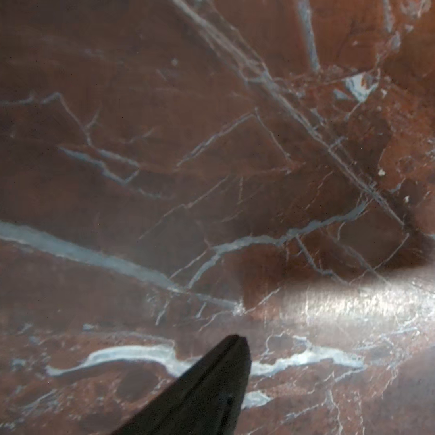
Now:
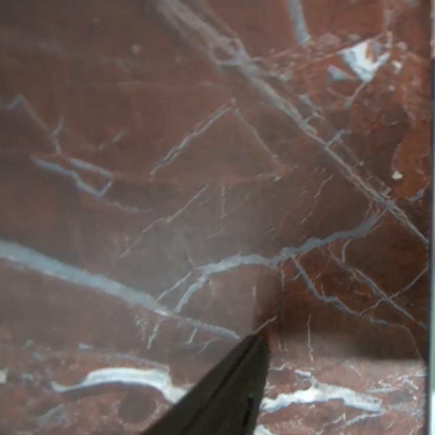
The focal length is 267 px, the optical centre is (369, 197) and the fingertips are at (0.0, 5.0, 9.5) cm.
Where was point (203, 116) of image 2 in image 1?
[229, 120]
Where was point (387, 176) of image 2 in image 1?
[374, 173]
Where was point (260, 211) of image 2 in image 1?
[272, 199]
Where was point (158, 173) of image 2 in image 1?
[184, 165]
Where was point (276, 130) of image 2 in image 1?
[289, 134]
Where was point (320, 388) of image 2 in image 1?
[313, 351]
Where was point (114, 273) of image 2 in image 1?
[130, 254]
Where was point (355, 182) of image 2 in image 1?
[349, 177]
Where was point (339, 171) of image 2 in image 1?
[338, 168]
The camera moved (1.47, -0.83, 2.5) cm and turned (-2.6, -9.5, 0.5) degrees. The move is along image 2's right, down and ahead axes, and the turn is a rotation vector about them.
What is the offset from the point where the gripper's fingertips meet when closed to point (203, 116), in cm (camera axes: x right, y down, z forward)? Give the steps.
Match in image 1: (229, 120)
Lens distortion: small
With the camera's turn undone = (229, 120) rotated by (2.6, 9.5, -0.5) degrees = (279, 113)
Parallax in x = 279 - 203 = 76 px
Pixels from centre = 279 - 369 = -90 px
Depth = (focal length × move right - pixels from centre × move ahead) / parallax = (267 × 1.47 - (-90) × 2.5) / 76 = (392.49 - (-225)) / 76 = 617.49 / 76 = 8.1 cm
Right of the camera ≈ -5.0 cm
Down from the camera ≈ -2.3 cm
From the fingertips = (right, down, depth) - fingertips = (-5.0, -2.3, 8.1) - (0.0, 5.0, 9.5) = (-5.0, -7.3, -1.4) cm
Between the fingers? no
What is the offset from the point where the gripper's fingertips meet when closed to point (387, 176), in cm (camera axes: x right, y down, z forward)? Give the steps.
Match in image 1: (374, 173)
Lens distortion: small
With the camera's turn undone = (374, 173) rotated by (2.6, 9.5, -0.5) degrees = (419, 160)
Parallax in x = 419 - 387 = 32 px
Pixels from centre = 419 - 369 = 50 px
Depth = (focal length × move right - pixels from centre × move ahead) / parallax = (267 × 1.47 - 50 × 2.5) / 32 = (392.49 - 125) / 32 = 267.49 / 32 = 8.4 cm
Right of the camera = (x - centre x) × depth / focal length = (387 - 369) × 8.4 / 267 = 0.6 cm
Down from the camera = (y - centre y) × depth / focal length = (176 - 197) × 8.4 / 267 = -0.7 cm
From the fingertips = (right, down, depth) - fingertips = (0.6, -0.7, 8.4) - (0.0, 5.0, 9.5) = (0.6, -5.7, -1.1) cm
Between the fingers? no
